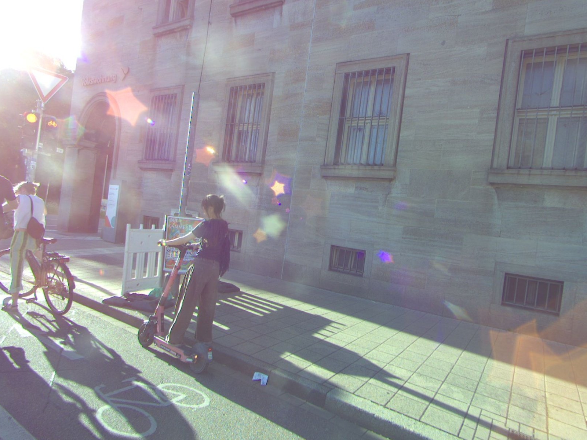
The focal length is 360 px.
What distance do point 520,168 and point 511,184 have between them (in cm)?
33

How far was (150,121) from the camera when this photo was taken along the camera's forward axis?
38.3 feet

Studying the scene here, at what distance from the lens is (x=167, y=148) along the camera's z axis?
11.0 m

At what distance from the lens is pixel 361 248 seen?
733cm

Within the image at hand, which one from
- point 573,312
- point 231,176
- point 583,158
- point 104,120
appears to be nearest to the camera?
point 573,312

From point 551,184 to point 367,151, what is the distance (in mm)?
3463

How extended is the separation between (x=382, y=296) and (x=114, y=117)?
13.4 m

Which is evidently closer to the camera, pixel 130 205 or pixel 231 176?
pixel 231 176

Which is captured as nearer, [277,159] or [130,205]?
[277,159]

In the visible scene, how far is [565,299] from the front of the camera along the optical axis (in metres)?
5.32

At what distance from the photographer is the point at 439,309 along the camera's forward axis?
250 inches

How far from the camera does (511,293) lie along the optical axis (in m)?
5.90

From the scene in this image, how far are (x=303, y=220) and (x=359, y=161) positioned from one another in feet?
5.79

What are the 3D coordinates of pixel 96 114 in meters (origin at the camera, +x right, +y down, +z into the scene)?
(-7.37, -3.79, 14.17)

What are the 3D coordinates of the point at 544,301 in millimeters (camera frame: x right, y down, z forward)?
(4079, 1272, 5607)

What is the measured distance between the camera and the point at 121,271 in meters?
7.93

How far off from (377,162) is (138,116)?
841 centimetres

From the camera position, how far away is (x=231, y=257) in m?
4.22

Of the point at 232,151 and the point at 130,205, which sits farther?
the point at 130,205

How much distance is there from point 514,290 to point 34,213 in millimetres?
7269

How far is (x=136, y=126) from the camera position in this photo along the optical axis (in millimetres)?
12097

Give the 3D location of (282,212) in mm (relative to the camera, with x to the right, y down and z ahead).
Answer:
(-246, -160, 8516)

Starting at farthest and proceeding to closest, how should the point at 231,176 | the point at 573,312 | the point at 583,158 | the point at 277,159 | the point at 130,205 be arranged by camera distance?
the point at 130,205 > the point at 231,176 > the point at 277,159 > the point at 583,158 > the point at 573,312
